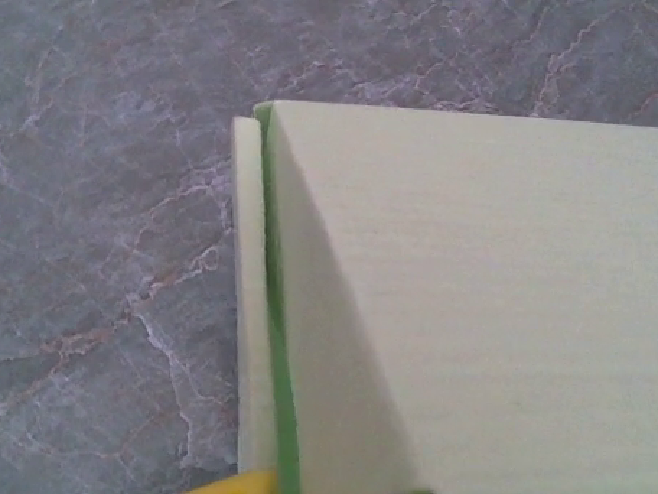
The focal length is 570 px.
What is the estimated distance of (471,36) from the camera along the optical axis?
0.682 feet

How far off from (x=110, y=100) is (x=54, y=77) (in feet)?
0.057

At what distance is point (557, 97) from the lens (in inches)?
8.12

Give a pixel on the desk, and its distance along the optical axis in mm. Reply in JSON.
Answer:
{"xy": [31, 142], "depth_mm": 153}

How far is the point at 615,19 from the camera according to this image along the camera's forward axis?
230 mm

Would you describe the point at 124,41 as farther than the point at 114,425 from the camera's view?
Yes

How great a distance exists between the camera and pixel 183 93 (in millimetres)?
171

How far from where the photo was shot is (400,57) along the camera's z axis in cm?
19.6

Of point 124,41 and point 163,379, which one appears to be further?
point 124,41

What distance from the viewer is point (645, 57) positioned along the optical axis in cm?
22.6

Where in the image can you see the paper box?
[550, 330]

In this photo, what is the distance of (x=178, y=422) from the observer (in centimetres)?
13.4

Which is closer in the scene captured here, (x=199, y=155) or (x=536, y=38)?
(x=199, y=155)

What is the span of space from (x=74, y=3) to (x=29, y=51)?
0.022 metres

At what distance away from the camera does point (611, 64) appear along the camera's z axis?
22.0cm

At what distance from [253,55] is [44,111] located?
6.5 centimetres

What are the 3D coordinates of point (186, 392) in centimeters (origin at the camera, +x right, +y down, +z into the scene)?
(-3.5, 3.6, 13.7)

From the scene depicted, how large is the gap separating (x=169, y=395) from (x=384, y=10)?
0.148 metres

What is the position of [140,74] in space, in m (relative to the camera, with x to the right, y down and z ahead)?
(-0.056, -0.051, 0.170)
